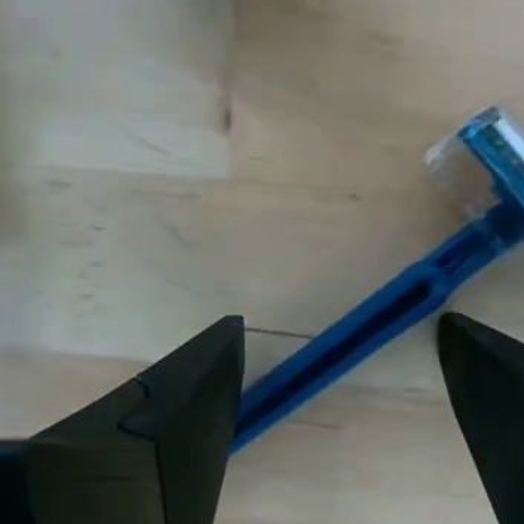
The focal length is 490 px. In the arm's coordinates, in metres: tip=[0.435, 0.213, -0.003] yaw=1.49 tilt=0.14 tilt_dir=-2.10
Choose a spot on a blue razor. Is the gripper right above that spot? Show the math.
Blue razor: pixel (457, 276)
Where the gripper would land: (353, 341)
Offset right in the image ≈ 0.021 m
Offset up in the image ≈ 0.018 m
Image right, in the arm's axes = (cos(yaw), sin(yaw)) = (cos(1.49), sin(1.49)) = (0.081, 0.997)
Image up, in the arm's axes = (-sin(yaw), cos(yaw)) = (-0.997, 0.081)
Move = offset right * image right + offset up * image up = 0.021 * (0.081, 0.997) + 0.018 * (-0.997, 0.081) = (-0.016, 0.022) m
Goal = tip + move = (0.435, 0.213) + (-0.016, 0.022) = (0.419, 0.235) m
Length of the move = sqrt((-0.016)^2 + 0.022^2) = 0.027 m
Lined up (within 0.02 m)? 0.027 >= 0.02, so no
